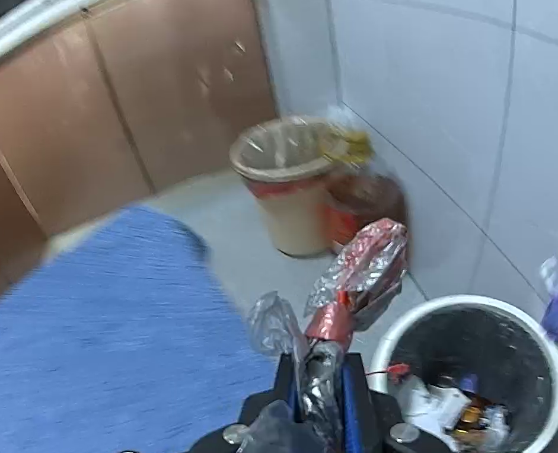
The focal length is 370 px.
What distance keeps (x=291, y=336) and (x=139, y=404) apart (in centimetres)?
15.2

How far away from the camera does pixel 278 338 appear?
0.389ft

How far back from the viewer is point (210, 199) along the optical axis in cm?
124.0

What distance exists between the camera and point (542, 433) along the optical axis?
272 millimetres

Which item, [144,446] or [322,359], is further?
[144,446]

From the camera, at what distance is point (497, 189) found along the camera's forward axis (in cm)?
41.7

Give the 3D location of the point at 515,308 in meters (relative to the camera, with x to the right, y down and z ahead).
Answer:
(0.312, 0.103, 0.402)

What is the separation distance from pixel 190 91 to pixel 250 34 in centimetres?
23.7

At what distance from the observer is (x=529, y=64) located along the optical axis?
0.29 meters

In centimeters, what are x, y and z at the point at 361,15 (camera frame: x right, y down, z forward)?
(15.0, -43.0, 63.3)

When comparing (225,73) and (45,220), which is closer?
(225,73)

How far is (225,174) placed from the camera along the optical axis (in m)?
1.20

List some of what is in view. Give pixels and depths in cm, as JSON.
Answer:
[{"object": "blue mat", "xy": [59, 343], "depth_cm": 25.7}, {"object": "white bin", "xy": [557, 373], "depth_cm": 31.9}, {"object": "silver-and-red foil wrapper", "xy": [361, 273], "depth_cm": 12.8}]

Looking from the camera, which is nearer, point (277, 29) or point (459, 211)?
point (459, 211)

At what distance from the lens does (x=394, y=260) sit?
0.13m

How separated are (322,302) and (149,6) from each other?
100.6 cm

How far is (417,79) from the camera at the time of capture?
52.9 cm

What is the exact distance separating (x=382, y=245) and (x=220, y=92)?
3.298 ft
